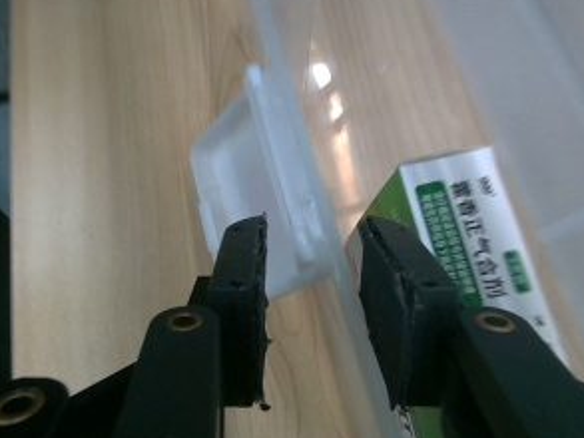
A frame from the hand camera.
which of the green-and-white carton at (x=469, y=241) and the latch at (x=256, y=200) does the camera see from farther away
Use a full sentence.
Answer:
Checking the green-and-white carton at (x=469, y=241) against the latch at (x=256, y=200), the farther from the camera turns out to be the latch.
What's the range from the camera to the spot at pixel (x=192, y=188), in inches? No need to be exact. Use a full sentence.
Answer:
From where the picture was taken, the spot at pixel (x=192, y=188) is about 9 inches away.
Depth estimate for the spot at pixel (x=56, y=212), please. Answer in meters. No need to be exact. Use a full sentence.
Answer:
The estimated depth of the spot at pixel (x=56, y=212) from the camera is 0.22 meters.
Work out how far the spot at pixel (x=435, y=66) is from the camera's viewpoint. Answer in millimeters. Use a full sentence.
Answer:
The camera sees the spot at pixel (x=435, y=66) at a depth of 251 millimeters.
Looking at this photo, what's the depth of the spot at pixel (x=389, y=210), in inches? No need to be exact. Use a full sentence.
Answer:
Measured from the camera, the spot at pixel (x=389, y=210) is 5 inches away.
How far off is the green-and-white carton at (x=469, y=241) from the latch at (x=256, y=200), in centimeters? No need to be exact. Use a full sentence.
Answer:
The green-and-white carton at (x=469, y=241) lies at a distance from the latch at (x=256, y=200) of about 7 centimeters.
